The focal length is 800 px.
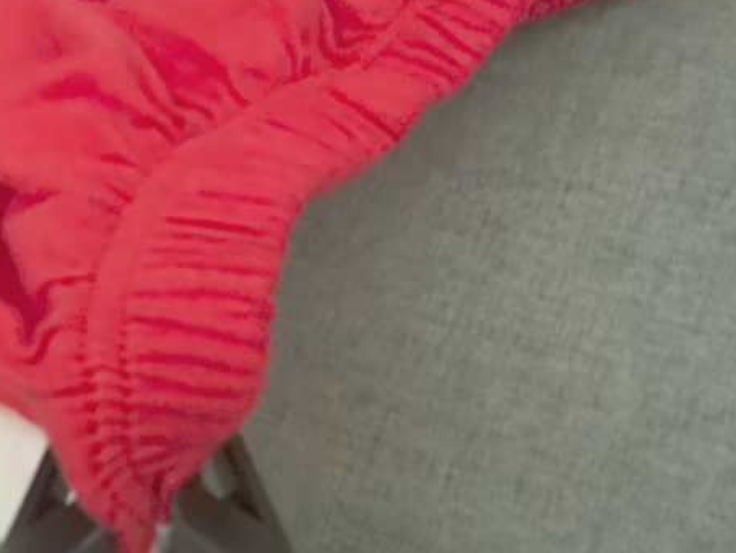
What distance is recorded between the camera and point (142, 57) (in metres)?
0.15

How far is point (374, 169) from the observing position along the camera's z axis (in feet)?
0.62

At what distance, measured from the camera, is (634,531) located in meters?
0.16

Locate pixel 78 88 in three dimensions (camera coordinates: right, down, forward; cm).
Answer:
(-5.0, -3.4, 13.8)

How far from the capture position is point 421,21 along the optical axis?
6.54 inches

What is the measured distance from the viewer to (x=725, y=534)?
156 millimetres

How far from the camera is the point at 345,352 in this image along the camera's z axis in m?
0.17

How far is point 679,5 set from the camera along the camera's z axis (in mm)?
200

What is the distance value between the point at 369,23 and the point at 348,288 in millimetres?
54

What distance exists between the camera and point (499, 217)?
7.19 inches

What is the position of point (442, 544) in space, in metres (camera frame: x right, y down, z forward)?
(0.014, 0.050, 0.159)

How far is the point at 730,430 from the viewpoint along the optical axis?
162 millimetres

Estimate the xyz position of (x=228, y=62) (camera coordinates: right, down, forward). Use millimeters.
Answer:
(-26, -40, 153)

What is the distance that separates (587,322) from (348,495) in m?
0.06

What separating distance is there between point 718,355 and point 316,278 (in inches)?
2.94
